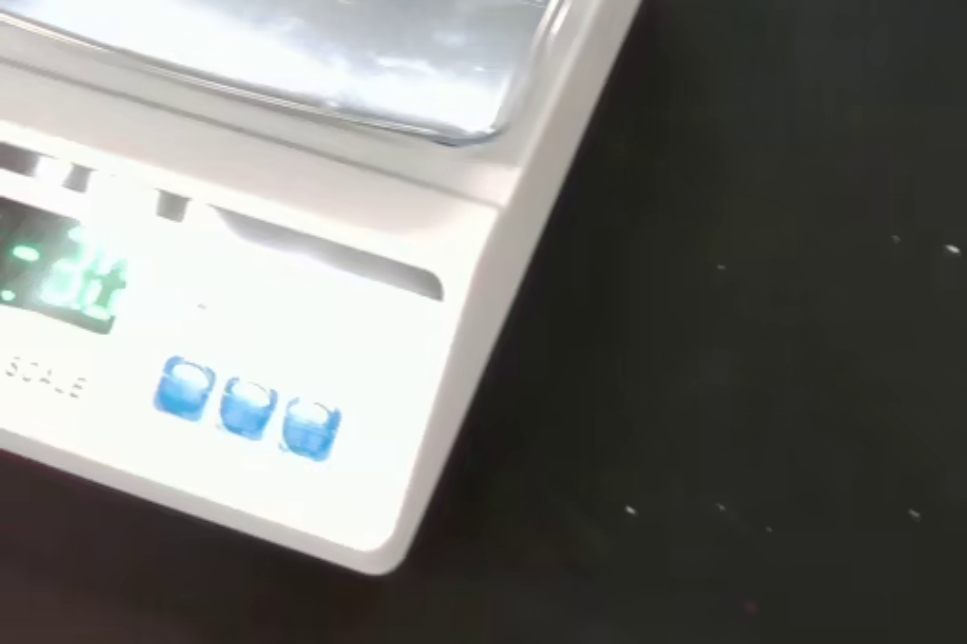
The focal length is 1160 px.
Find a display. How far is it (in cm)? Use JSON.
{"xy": [61, 272], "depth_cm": 29.3}
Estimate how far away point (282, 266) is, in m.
0.288
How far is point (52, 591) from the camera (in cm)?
29.4
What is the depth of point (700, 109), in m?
0.395
